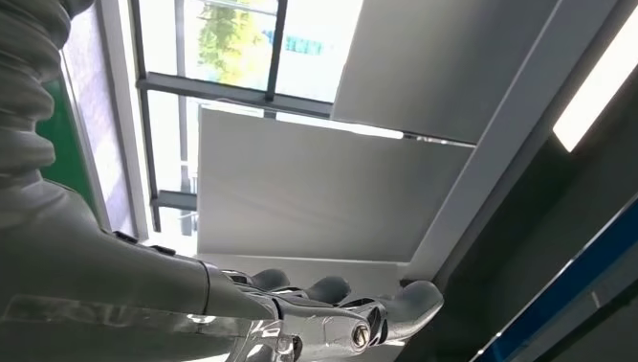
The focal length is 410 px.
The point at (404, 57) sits 1.99 meters from the camera.
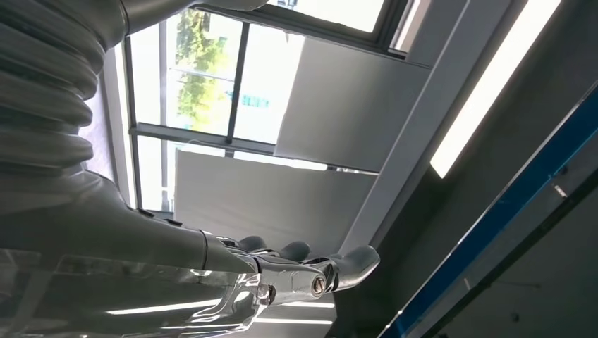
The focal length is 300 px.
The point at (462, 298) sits 1.50 meters from the camera.
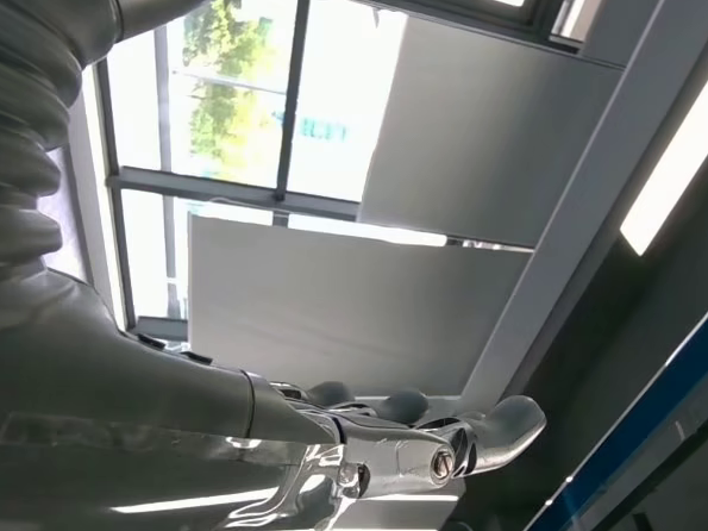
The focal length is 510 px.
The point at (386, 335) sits 2.46 meters from the camera.
